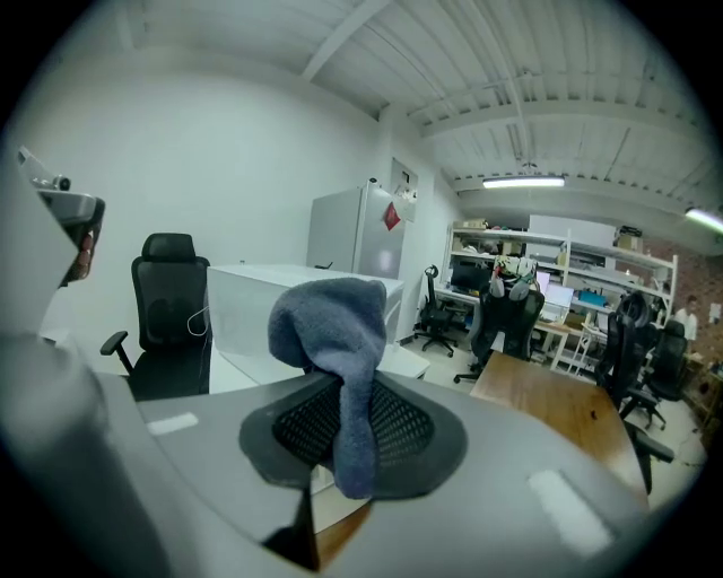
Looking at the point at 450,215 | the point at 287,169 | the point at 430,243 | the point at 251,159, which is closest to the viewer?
the point at 251,159

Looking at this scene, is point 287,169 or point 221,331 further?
point 287,169

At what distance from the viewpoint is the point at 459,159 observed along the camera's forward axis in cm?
214.4

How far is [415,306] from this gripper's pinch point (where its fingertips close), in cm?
225.0

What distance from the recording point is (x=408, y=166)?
1620 millimetres

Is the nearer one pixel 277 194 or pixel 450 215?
pixel 277 194

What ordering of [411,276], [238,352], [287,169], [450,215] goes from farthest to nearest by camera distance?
[450,215] → [411,276] → [287,169] → [238,352]

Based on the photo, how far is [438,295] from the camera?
2582mm

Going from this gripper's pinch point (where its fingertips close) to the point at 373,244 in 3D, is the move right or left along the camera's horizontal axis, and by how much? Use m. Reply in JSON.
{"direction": "right", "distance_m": 0.083}

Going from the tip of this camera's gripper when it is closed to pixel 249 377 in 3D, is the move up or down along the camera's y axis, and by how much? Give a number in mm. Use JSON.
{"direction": "down", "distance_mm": 166}

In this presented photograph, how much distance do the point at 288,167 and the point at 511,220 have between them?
416.7cm

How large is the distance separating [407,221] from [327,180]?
0.94 metres

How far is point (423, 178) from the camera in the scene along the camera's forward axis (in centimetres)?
182.7

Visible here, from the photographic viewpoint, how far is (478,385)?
44.3 cm

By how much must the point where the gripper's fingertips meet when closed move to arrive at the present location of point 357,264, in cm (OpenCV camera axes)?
(-1.0, -17.7, 83.9)

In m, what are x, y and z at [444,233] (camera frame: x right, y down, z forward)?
(1.524, -0.976, 2.836)

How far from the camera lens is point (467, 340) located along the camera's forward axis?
2.40 metres

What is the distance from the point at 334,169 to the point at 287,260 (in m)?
0.92

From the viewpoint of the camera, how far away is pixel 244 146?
0.87 meters

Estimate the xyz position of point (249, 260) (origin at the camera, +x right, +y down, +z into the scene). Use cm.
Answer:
(-81.3, -19.4, 110.8)

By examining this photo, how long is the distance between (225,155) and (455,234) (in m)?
3.43

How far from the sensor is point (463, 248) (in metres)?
2.80

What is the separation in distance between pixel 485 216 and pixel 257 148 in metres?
4.10

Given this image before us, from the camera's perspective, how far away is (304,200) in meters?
1.27

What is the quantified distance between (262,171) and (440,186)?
268.7 centimetres

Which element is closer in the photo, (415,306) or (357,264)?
(357,264)

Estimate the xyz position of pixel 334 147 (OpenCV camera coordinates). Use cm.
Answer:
(-23.5, -128.2, 129.8)
